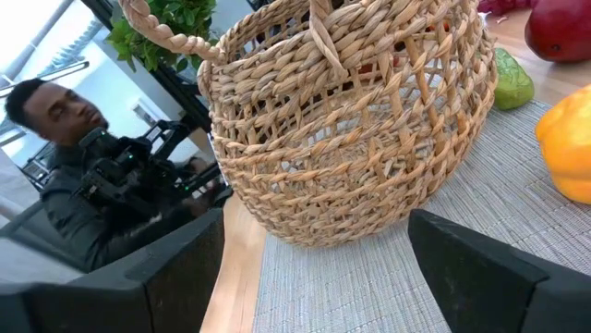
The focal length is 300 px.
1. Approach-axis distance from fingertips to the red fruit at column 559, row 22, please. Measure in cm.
About 21.4 centimetres.
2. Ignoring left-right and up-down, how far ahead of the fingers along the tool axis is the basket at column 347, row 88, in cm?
Roughly 10.8 centimetres ahead of the tips.
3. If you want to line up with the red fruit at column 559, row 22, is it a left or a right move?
Going by the photo, right.
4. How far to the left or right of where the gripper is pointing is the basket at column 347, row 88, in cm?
Close to 2.5 centimetres to the right.
